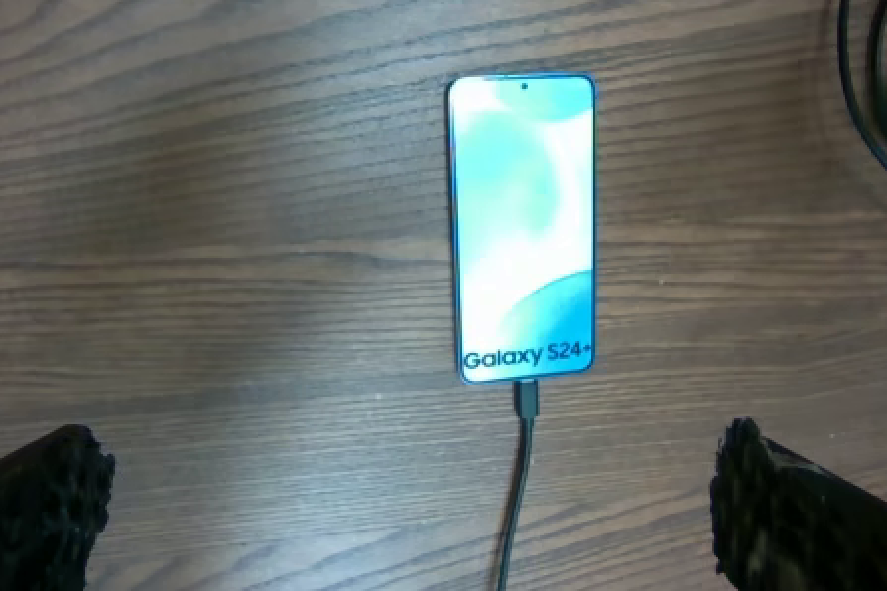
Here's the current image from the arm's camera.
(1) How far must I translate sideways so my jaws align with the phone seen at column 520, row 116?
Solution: right 5.1 centimetres
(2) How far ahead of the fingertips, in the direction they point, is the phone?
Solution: approx. 24.2 centimetres
